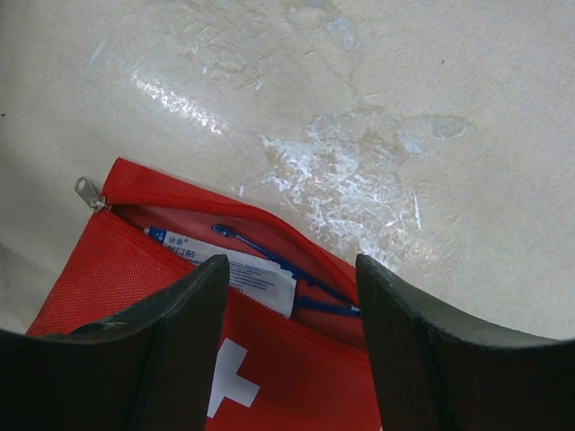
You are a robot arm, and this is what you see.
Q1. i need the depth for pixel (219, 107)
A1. About 19.4 cm

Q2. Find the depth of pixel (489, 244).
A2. About 20.4 cm

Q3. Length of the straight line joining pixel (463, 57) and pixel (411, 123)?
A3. About 4.9 cm

